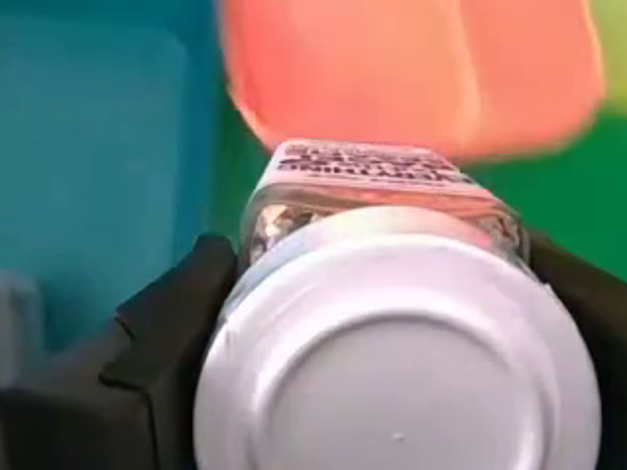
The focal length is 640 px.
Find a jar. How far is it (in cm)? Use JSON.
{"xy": [396, 384], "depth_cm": 6.5}
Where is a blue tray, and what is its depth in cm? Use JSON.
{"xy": [16, 146], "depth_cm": 27.2}
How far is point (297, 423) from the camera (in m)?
0.065
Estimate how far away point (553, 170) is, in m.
0.325
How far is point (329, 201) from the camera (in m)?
0.091
